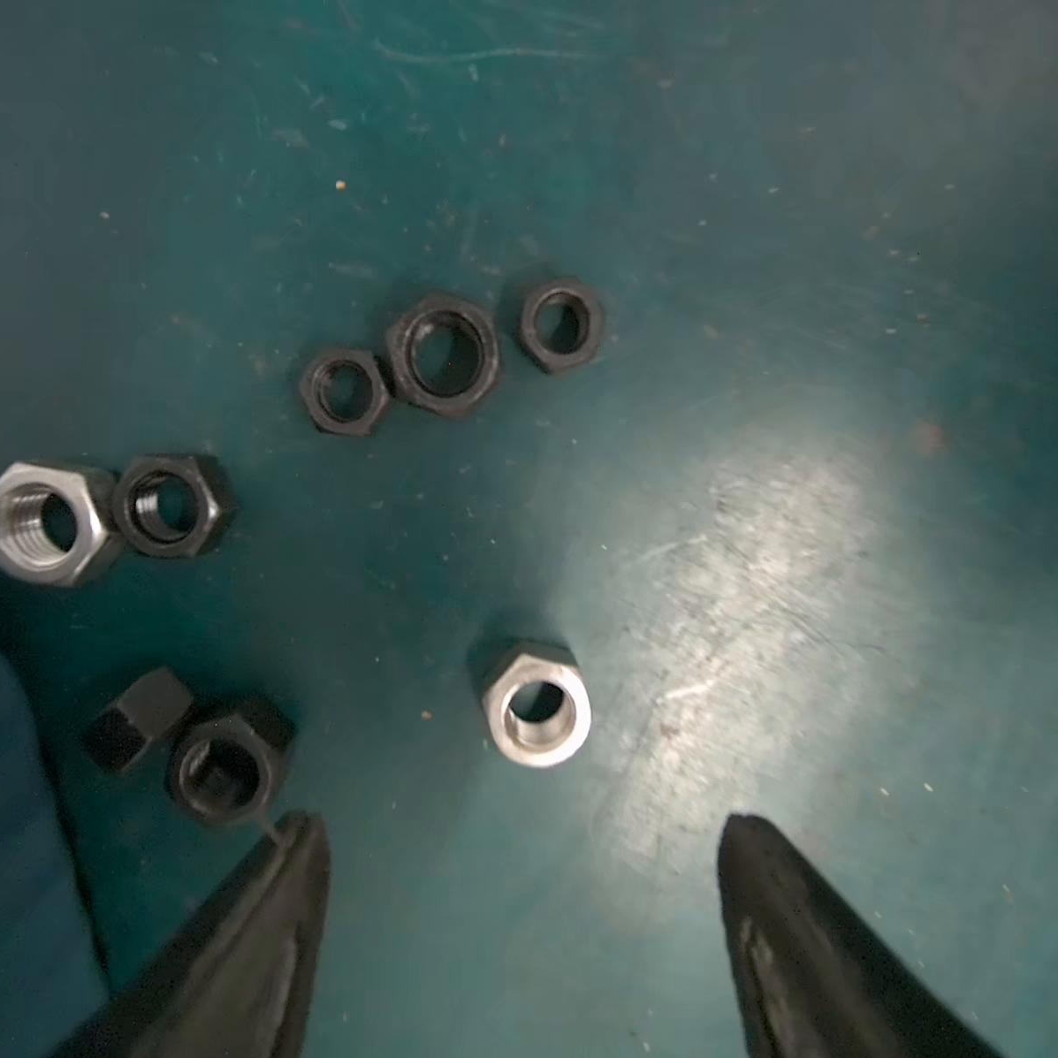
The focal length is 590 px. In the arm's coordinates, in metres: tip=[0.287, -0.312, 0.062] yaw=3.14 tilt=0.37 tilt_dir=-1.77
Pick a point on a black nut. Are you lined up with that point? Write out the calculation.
Black nut: pixel (154, 536)
Going straight down, the gripper lands at: (512, 730)
Gap right in the picture ≈ -0.076 m
Gap up in the picture ≈ 0.043 m
Picture right, in the arm's axes = (cos(yaw), sin(yaw)) = (cos(3.14), sin(3.14)) = (-1.000, 0.002)
Picture up, in the arm's axes = (-sin(yaw), cos(yaw)) = (-0.002, -1.000)
Move = gap right × picture right + gap up × picture up = -0.076 × (-1.000, 0.002) + 0.043 × (-0.002, -1.000) = (0.076, -0.043) m
Goal = tip + move = (0.287, -0.312) + (0.076, -0.043) = (0.363, -0.355) m
Distance to move = √(0.076² + (-0.043)²) = 0.087 m
Lined up (within 0.02 m)? 0.087 ≥ 0.02, so no
